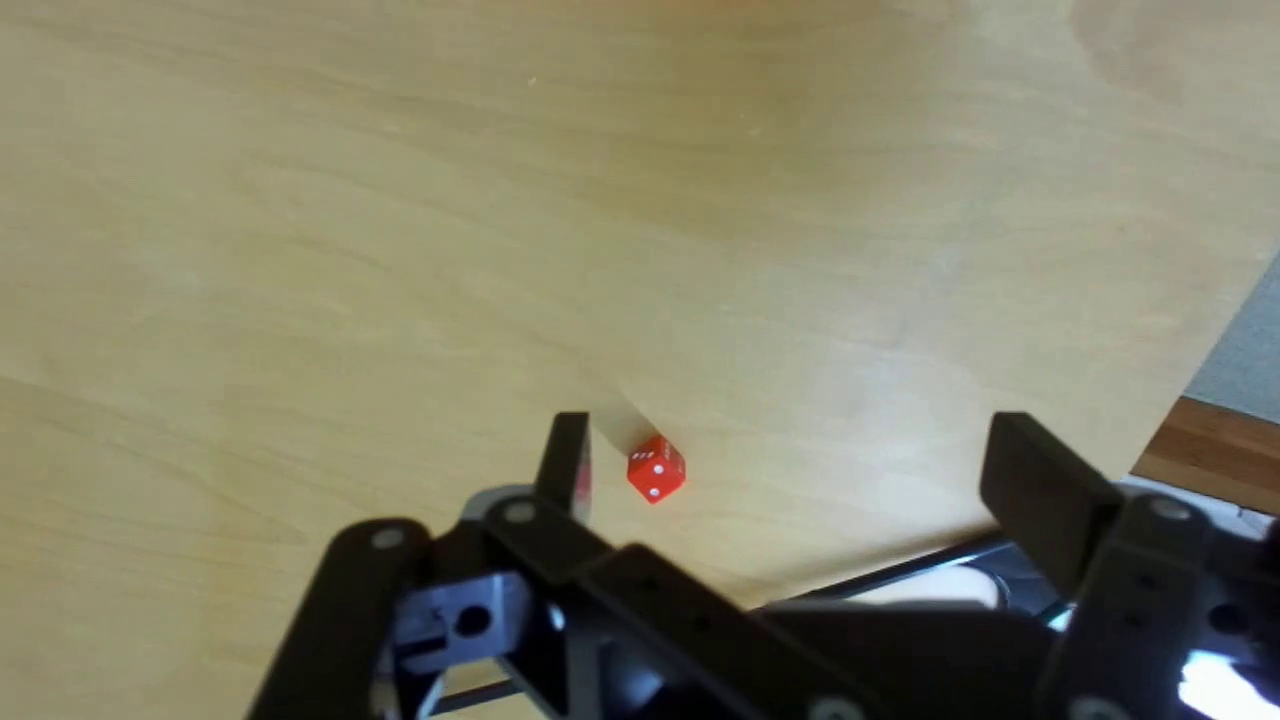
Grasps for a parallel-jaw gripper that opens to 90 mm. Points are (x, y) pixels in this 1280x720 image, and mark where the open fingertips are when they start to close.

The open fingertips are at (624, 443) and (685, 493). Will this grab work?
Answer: Yes

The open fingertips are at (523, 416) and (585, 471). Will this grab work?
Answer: No

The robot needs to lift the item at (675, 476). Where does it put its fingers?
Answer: [[616, 495], [699, 438]]

